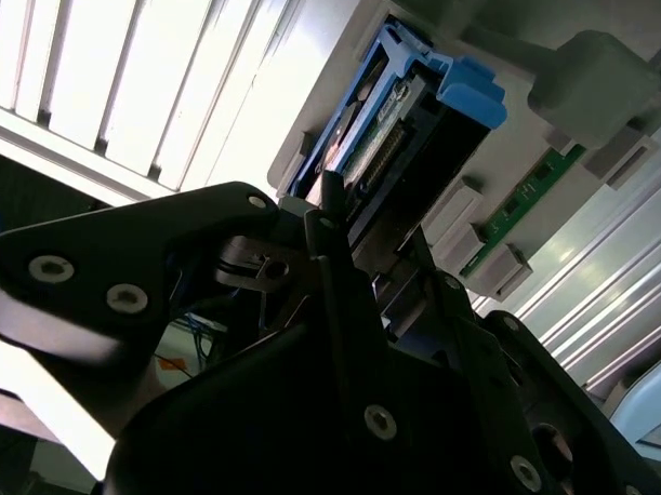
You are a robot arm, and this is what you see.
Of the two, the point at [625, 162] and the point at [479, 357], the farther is the point at [625, 162].
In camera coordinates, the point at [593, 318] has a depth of 37 cm.
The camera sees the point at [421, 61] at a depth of 14 cm.
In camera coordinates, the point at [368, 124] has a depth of 16 cm.
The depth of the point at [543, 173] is 28 cm.
